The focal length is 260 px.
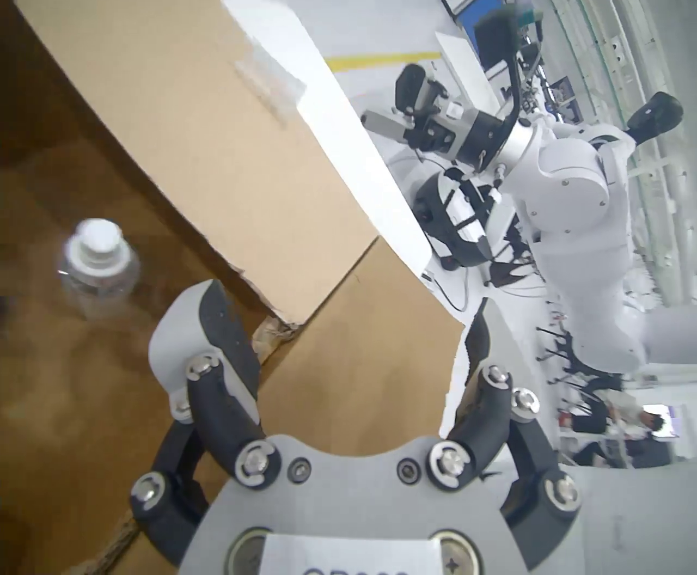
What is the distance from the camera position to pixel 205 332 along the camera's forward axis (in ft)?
0.284

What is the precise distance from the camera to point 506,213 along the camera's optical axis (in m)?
1.707

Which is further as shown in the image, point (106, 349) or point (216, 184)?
point (106, 349)

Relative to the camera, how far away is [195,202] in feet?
0.427

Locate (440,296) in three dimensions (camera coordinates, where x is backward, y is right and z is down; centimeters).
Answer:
(-185.7, 61.0, 6.2)

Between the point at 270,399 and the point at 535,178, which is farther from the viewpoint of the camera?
the point at 535,178

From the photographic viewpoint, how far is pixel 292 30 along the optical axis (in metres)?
0.462

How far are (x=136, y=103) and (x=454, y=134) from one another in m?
0.280

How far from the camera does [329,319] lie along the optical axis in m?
0.167

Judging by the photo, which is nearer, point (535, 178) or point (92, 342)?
point (92, 342)

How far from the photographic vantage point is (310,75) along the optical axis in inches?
18.49

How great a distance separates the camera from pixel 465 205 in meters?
1.687

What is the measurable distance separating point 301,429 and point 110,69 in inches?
8.08

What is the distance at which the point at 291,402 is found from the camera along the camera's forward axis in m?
0.137

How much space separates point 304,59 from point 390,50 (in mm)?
2647

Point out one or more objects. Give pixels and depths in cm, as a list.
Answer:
- white cap [98, 267]: 12.2 cm

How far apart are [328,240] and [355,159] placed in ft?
1.313

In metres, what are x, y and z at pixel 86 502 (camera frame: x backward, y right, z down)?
(-0.163, -0.191, 0.153)
